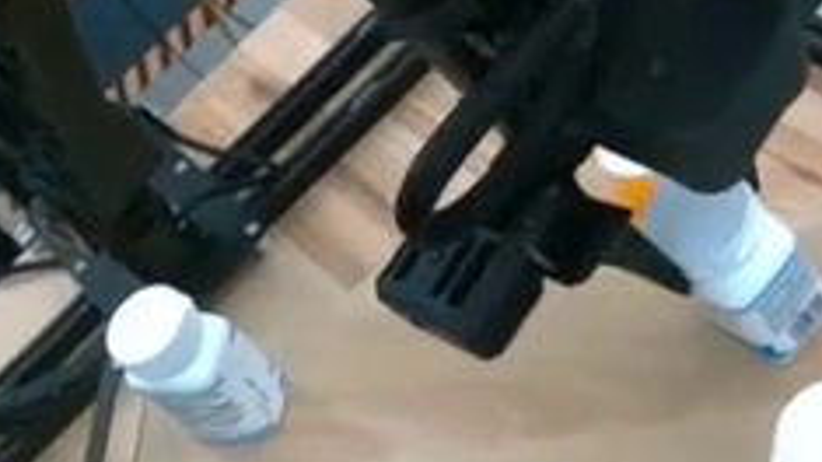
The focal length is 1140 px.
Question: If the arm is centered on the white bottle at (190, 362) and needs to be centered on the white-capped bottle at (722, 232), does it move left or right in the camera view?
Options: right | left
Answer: right

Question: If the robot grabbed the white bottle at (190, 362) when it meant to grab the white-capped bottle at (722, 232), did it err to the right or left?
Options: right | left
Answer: left

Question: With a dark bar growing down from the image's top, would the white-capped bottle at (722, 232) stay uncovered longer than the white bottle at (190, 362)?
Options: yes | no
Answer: no

